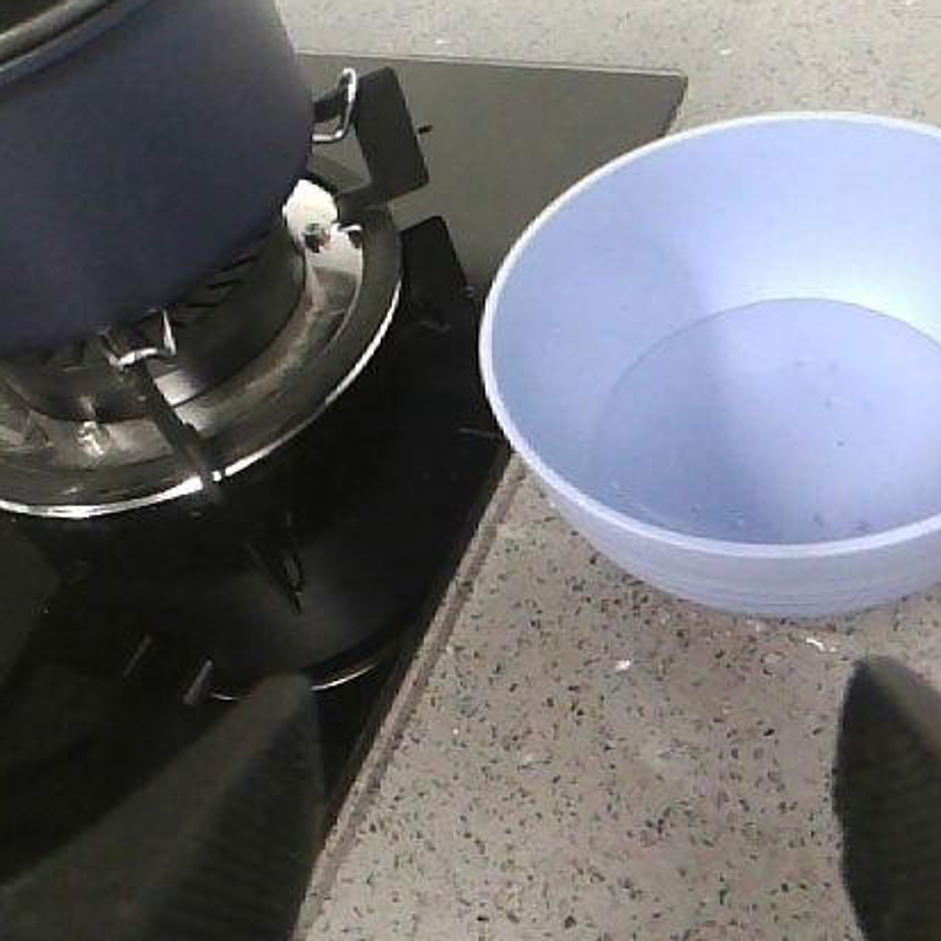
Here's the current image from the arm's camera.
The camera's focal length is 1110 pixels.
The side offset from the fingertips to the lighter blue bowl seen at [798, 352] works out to 6.7 centimetres to the right.
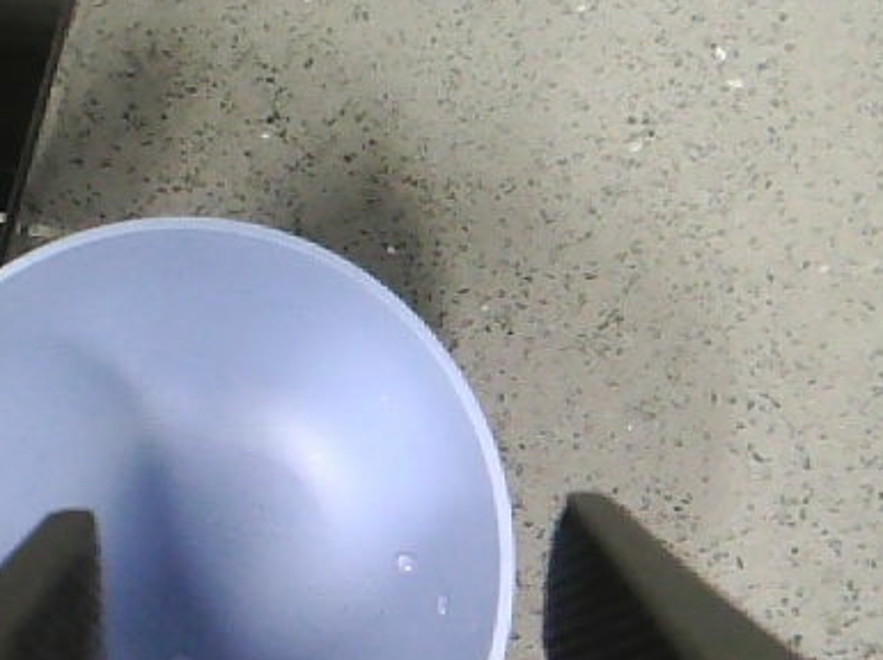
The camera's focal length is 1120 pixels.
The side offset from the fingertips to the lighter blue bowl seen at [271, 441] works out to 1.5 centimetres to the left.
